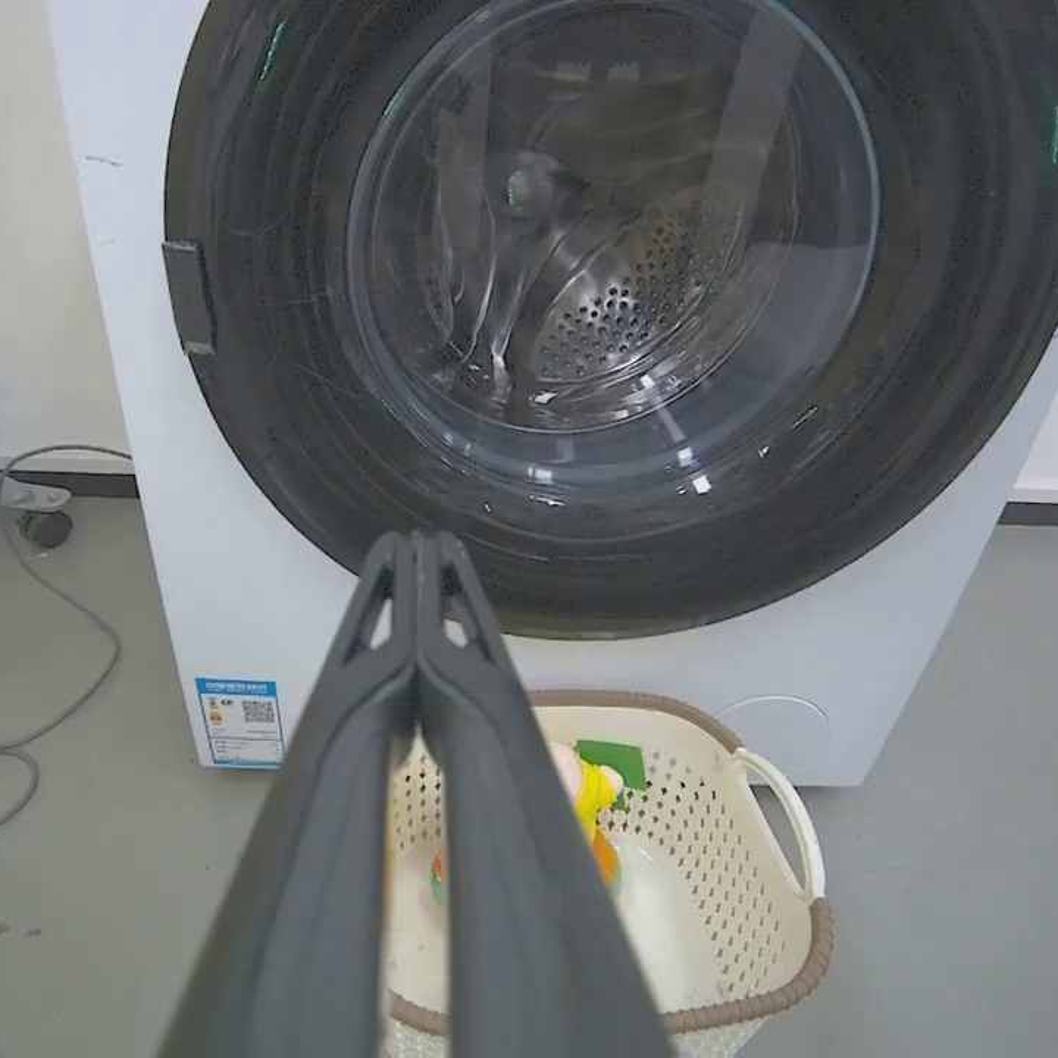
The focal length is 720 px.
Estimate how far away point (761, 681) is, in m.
0.585
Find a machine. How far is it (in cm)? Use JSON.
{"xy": [600, 281], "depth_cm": 46.7}
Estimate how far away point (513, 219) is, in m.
0.448
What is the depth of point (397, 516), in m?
0.480
